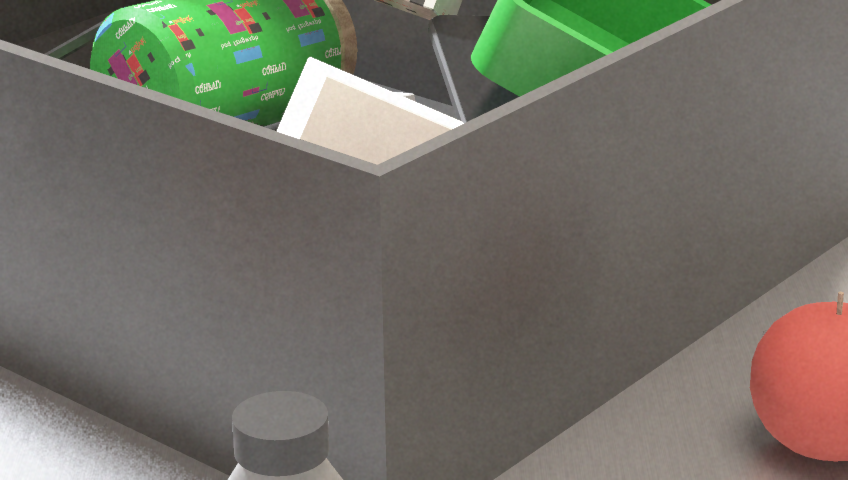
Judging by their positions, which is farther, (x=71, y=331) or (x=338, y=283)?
(x=71, y=331)

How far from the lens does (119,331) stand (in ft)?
2.931

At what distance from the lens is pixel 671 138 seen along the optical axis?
910 mm

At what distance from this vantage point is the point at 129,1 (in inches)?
56.25

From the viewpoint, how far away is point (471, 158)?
0.792 m

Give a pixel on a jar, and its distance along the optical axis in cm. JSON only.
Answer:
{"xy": [225, 50], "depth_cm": 111.0}

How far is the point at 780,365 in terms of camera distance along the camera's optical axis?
2.813 feet

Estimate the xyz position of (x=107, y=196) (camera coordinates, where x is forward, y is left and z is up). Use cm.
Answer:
(86.5, 13.8, 1.9)

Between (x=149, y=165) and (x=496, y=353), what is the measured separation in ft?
0.547

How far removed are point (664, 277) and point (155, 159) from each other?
0.256 meters

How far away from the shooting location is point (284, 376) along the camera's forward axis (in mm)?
828

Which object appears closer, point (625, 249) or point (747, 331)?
point (625, 249)

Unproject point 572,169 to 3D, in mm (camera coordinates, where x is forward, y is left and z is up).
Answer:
(852, -64, 30)

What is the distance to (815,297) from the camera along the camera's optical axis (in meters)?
1.023

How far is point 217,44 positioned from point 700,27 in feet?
1.036

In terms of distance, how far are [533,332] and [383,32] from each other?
1.481 ft

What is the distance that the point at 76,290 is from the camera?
904 millimetres

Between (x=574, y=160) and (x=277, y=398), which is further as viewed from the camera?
(x=574, y=160)
